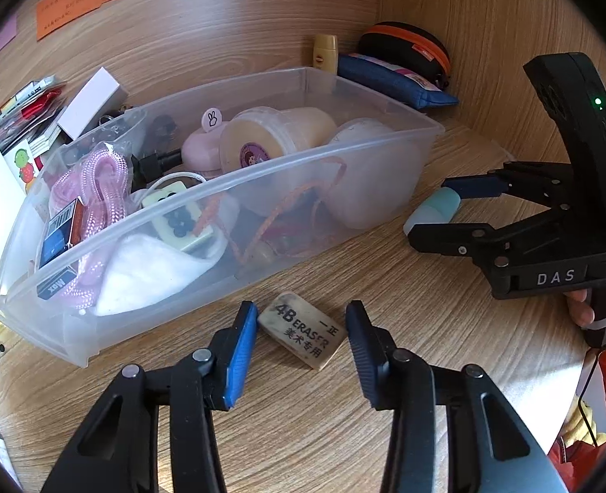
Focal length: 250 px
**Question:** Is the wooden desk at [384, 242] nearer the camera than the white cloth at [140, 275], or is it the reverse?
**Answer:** the white cloth

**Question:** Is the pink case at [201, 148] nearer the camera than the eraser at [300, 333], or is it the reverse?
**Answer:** the eraser

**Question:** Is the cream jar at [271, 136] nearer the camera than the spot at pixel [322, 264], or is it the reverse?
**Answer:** the cream jar at [271, 136]

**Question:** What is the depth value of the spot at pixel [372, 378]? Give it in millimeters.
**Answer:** Roughly 72 millimeters from the viewpoint.

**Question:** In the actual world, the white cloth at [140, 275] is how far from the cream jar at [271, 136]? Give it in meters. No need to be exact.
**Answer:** I'd say 0.09 meters.

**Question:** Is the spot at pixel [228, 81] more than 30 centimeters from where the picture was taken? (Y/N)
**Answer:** N

